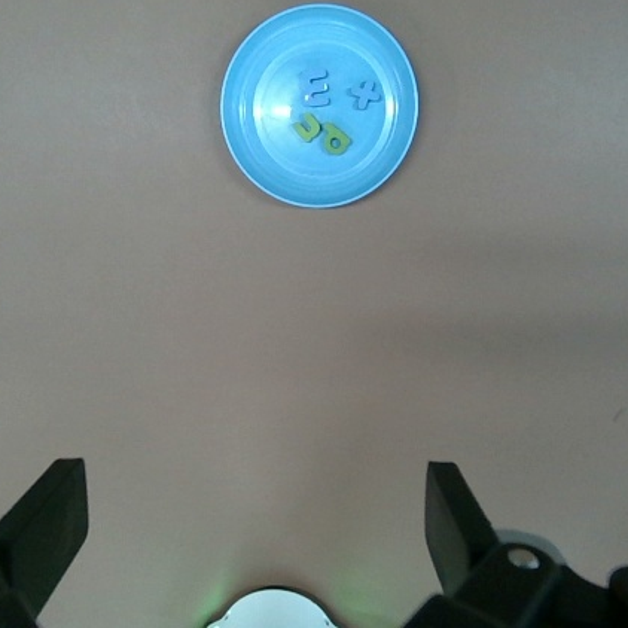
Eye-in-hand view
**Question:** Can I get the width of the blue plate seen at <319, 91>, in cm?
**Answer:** approx. 19.9 cm

